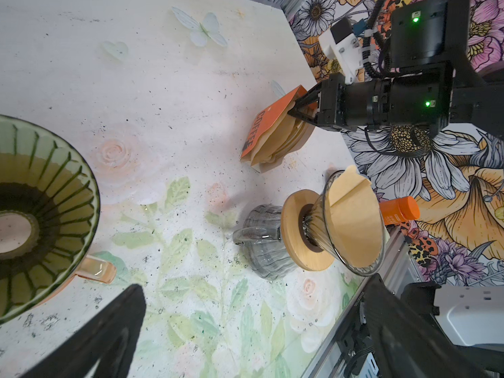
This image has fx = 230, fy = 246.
If the robot picked up the wooden collar at pixel (294, 229), it would carry it to the fluted green dripper at pixel (46, 169) by moving it to the left in the frame.
In terms of distance from the viewer, the fluted green dripper at pixel (46, 169) is, compared with the wooden collar at pixel (294, 229), closer.
The sideways direction that takes the gripper toward the ribbed carafe at pixel (263, 243) is right.
If the orange card pack at pixel (268, 123) were picked up and set down at the fluted green dripper at pixel (46, 169), it would have traveled across the image to the left.
